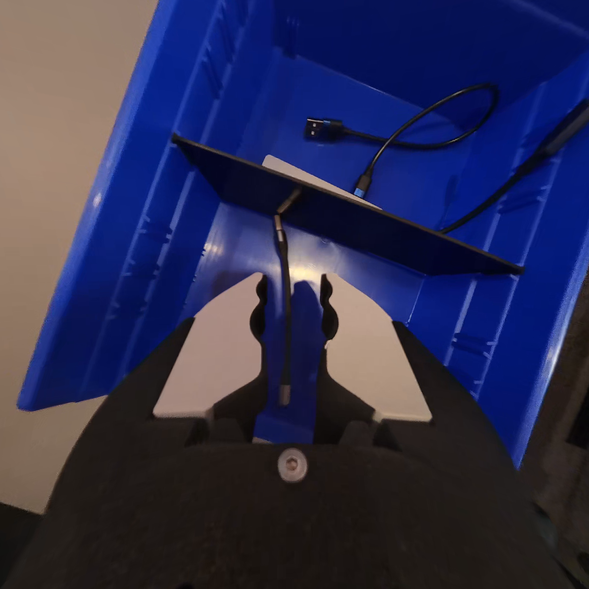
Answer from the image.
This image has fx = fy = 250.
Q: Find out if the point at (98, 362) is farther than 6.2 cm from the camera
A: yes
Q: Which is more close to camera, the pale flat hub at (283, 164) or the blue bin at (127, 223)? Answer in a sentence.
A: Comparing the pale flat hub at (283, 164) and the blue bin at (127, 223), the smaller distance from the camera belongs to the blue bin.
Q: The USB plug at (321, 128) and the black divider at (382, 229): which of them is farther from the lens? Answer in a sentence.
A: Of the USB plug at (321, 128) and the black divider at (382, 229), the more distant from the viewpoint is the USB plug.
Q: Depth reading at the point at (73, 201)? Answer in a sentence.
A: The point at (73, 201) has a depth from the camera of 19.4 cm.
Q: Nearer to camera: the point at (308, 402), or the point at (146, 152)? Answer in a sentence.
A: Of the point at (308, 402) and the point at (146, 152), the shallower in depth is the point at (146, 152).
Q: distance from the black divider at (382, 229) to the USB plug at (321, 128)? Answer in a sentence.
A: The segment joining the black divider at (382, 229) and the USB plug at (321, 128) has a length of 10.6 cm.
